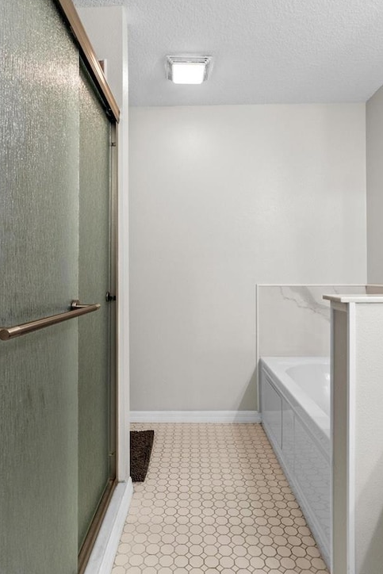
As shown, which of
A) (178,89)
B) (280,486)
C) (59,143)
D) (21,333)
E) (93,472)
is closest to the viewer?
(21,333)

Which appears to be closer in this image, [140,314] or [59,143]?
[59,143]

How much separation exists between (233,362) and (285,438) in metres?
0.94

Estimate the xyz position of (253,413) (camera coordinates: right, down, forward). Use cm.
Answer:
(45, 92, 343)

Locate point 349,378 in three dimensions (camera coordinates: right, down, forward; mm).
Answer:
(462, 266, 1371)

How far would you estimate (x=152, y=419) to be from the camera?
11.3 ft

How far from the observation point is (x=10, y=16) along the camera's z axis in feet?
2.91

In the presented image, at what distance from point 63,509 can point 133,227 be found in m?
2.33

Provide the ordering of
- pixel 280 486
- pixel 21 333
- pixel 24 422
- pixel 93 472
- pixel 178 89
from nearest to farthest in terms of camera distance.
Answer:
pixel 21 333
pixel 24 422
pixel 93 472
pixel 280 486
pixel 178 89

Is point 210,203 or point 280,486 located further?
point 210,203

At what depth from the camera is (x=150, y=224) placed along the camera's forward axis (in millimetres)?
3398

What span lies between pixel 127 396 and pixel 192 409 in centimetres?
122

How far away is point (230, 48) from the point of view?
2499 mm

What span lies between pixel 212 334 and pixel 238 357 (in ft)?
0.83

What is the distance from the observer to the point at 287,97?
323 centimetres

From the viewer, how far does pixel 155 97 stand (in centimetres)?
319

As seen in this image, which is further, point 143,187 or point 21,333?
point 143,187

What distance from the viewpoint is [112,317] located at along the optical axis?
2183 mm

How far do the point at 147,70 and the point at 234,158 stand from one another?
933mm

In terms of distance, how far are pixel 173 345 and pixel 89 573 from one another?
196 cm

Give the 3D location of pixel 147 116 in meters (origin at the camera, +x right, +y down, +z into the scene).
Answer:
(-0.33, -1.28, 3.37)

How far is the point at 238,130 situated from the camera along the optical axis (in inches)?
133

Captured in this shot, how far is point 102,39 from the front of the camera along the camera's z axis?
2112mm
